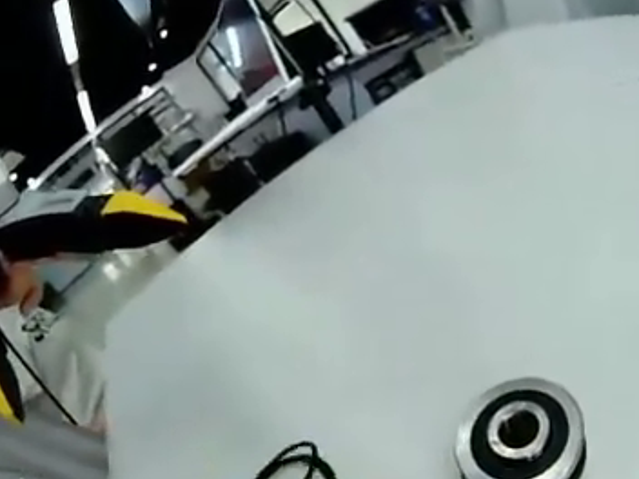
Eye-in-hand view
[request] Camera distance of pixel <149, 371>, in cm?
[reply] 28.2 cm, roughly.
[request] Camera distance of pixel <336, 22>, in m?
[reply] It's 3.174 m away.
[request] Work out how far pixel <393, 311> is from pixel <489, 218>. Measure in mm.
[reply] Somewhere around 88 mm.
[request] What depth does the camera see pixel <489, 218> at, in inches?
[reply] Maybe 8.8 in.
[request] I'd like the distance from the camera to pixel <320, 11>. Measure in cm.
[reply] Its depth is about 319.3 cm.
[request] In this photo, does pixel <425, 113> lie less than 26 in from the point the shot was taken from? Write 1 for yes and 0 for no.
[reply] 1
